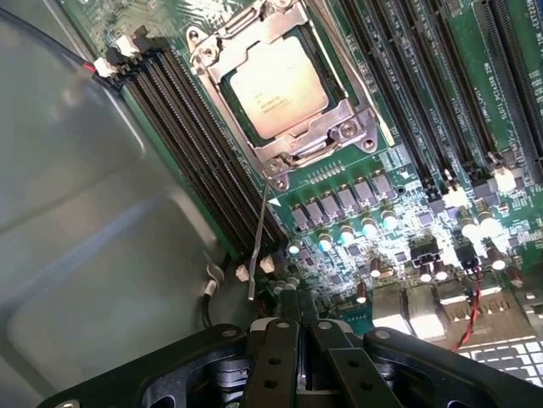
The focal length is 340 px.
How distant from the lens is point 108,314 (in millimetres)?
156

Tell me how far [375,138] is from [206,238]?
0.131 m

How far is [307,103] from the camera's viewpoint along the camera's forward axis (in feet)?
0.565

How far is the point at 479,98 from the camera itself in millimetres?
157

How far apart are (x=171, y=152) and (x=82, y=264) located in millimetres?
89

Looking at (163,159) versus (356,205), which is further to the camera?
(163,159)

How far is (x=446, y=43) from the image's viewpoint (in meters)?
0.149

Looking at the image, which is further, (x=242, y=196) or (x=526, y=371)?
(x=242, y=196)

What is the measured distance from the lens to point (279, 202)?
0.212m

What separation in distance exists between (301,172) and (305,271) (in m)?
0.073

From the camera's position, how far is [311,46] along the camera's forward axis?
162mm

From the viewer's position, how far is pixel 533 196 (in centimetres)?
17.0

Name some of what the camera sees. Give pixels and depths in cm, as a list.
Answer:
- motherboard (399, 159): 18.0 cm

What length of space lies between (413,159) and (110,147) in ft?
0.550

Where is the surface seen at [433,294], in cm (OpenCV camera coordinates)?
(9.9, 5.3, 20.2)

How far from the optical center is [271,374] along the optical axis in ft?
0.259

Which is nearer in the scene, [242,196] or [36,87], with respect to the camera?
[36,87]

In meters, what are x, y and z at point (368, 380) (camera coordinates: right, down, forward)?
(0.022, 0.040, 0.076)
